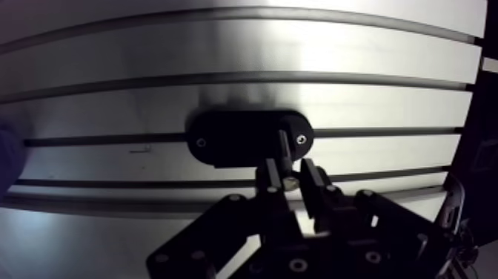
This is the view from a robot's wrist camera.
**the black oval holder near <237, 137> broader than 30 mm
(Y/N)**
Y

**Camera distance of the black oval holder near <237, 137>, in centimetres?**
It's about 22.4 cm away.

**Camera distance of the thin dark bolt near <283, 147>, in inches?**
Its depth is about 7.4 in.

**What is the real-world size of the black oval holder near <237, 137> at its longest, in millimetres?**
around 104 mm

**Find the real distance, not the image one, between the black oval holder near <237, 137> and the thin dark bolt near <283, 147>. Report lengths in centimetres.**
Close to 4.7 cm.

